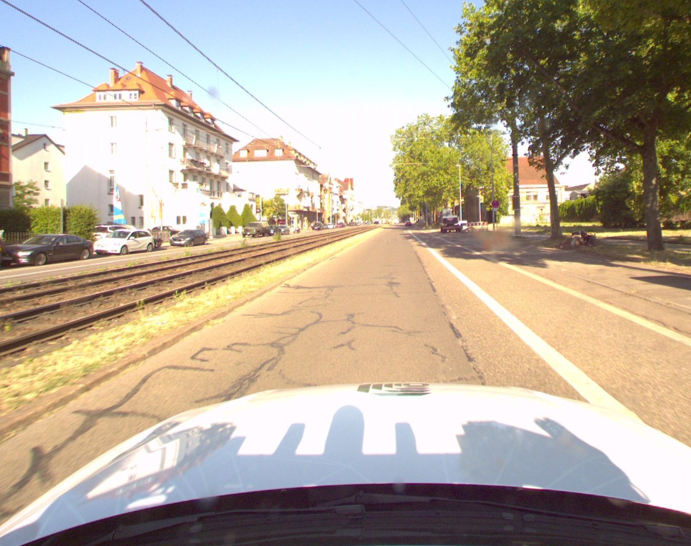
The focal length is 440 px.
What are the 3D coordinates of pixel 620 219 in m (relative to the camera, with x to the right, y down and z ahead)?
(25.77, -4.82, 38.48)

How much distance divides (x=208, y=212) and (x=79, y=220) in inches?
1027

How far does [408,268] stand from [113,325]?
29.8 feet

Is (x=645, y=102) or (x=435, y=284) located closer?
(x=435, y=284)

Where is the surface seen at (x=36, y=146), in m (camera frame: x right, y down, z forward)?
(-45.96, -19.03, 69.00)

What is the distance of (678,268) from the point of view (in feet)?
36.6

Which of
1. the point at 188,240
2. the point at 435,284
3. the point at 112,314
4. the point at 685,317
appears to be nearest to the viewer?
the point at 685,317

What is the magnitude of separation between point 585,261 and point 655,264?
2212mm

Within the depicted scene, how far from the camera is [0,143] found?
1303 inches

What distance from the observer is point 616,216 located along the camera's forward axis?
1530 inches

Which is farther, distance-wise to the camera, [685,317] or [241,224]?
[241,224]

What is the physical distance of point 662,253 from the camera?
45.0 ft

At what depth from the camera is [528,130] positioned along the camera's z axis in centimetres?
2614

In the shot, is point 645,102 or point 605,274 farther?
point 645,102

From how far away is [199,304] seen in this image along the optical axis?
27.6 ft

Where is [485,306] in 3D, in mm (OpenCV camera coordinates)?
(2476, 573, 7576)

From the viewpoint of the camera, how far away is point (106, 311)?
899 centimetres

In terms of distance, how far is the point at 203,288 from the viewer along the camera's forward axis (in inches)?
451

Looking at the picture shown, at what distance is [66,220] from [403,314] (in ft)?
106

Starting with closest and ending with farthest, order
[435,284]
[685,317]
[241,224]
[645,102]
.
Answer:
[685,317]
[435,284]
[645,102]
[241,224]

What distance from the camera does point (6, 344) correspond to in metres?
6.05

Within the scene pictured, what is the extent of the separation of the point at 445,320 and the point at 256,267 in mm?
10118

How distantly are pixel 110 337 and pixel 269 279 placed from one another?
5436mm
